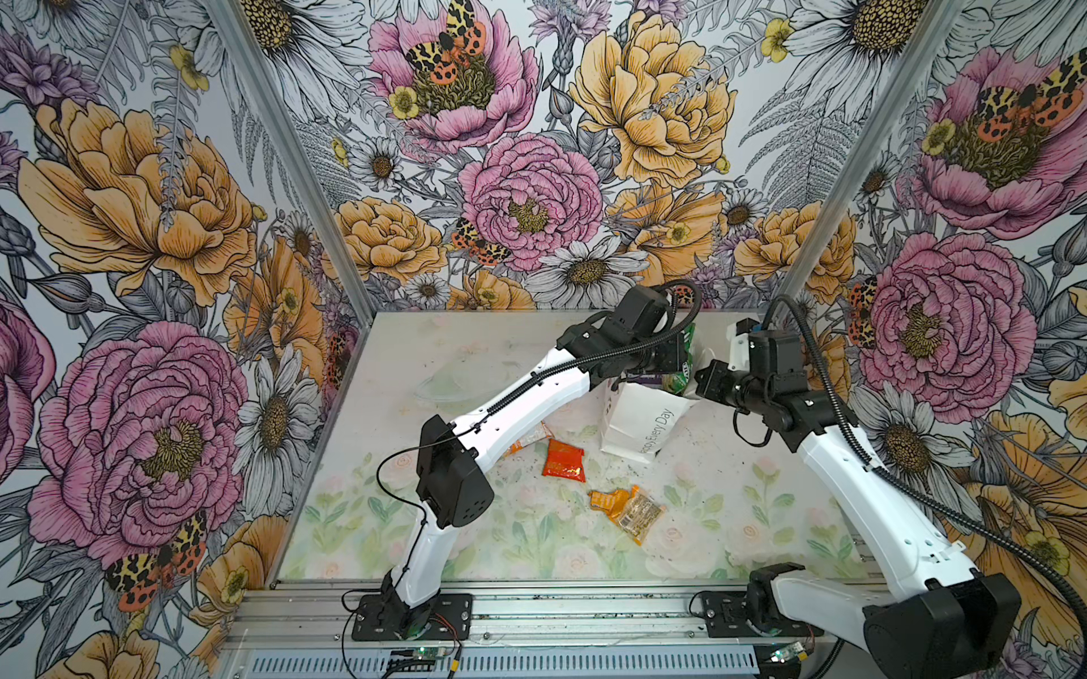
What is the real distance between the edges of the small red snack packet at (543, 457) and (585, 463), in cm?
9.2
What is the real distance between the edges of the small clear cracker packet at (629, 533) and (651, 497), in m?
0.083
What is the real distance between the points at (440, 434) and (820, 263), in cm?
105.2
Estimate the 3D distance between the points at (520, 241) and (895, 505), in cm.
89.4
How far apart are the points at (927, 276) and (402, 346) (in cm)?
116.1
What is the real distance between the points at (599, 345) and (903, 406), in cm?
68.9
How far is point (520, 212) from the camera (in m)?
1.024
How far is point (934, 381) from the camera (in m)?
0.771
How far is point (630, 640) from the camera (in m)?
0.736
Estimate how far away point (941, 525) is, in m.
0.760
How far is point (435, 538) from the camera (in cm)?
55.9
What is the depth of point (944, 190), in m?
0.750
